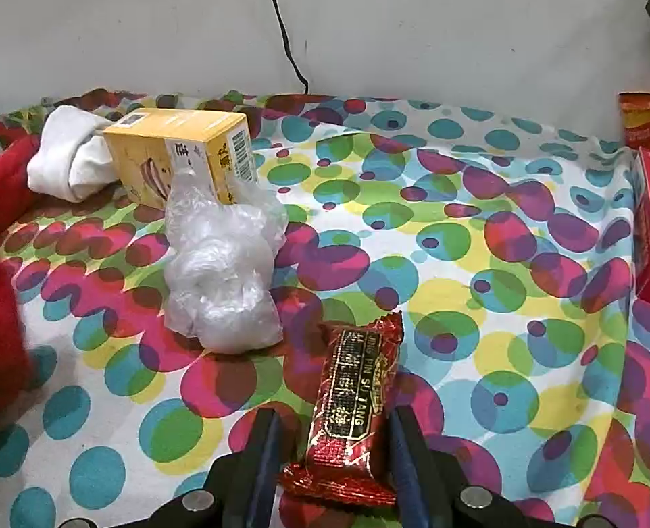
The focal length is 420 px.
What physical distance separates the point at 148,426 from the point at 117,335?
0.048m

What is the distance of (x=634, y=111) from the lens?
23.6 centimetres

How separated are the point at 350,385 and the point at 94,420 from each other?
9.8 centimetres

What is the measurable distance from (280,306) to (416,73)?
0.207 metres

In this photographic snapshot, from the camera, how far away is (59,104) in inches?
12.81

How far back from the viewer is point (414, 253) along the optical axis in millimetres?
176

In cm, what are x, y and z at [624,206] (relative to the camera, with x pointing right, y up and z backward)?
(15.3, 3.5, -17.2)

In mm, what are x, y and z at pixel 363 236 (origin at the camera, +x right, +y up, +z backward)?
(18, 13, -188)

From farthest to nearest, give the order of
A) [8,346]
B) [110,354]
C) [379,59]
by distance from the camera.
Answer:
1. [379,59]
2. [110,354]
3. [8,346]

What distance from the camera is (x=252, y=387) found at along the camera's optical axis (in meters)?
0.137

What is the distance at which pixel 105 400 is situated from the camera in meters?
0.136

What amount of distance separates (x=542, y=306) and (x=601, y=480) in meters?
0.075

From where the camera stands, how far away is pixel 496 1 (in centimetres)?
22.0

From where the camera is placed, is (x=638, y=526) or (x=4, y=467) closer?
(x=638, y=526)

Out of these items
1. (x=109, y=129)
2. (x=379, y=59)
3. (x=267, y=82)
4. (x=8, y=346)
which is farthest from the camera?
(x=267, y=82)

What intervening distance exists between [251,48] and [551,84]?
0.724ft

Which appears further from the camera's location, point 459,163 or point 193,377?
point 459,163

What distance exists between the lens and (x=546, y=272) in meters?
0.165

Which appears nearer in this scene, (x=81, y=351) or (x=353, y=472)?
(x=353, y=472)

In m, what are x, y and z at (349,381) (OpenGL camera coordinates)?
(0.007, -0.033, -0.114)

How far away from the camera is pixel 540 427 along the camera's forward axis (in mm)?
115

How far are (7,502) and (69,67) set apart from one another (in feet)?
1.182

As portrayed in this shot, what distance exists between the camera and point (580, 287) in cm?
15.7
